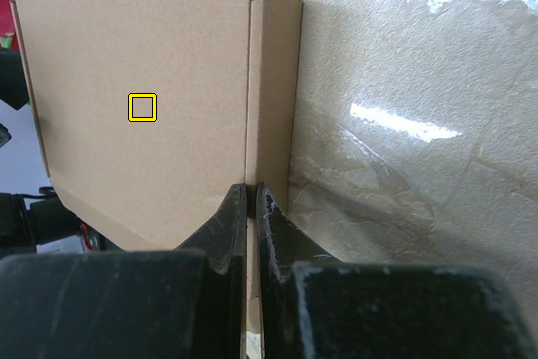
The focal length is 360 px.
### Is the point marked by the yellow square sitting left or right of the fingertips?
Left

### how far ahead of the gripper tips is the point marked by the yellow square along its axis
0.04m

